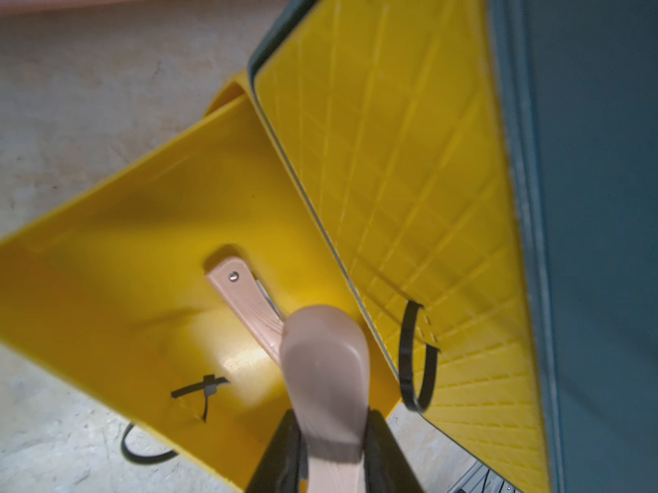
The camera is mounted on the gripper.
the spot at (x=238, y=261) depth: 163 mm.
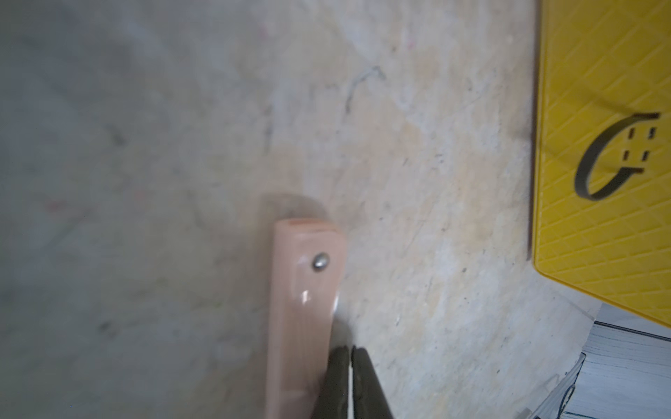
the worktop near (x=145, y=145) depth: 47 mm.
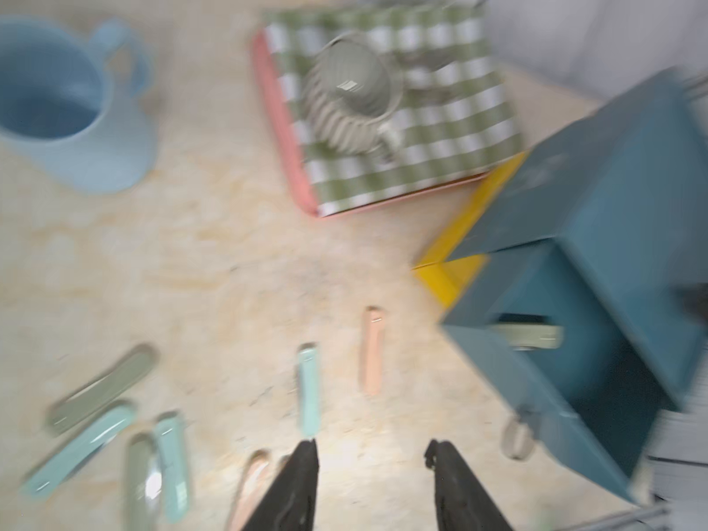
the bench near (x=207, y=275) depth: 335 mm.
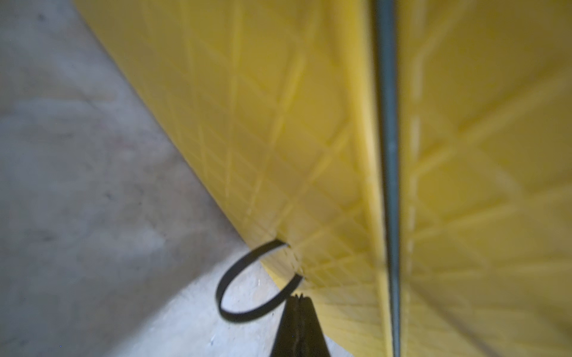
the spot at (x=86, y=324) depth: 65 mm.
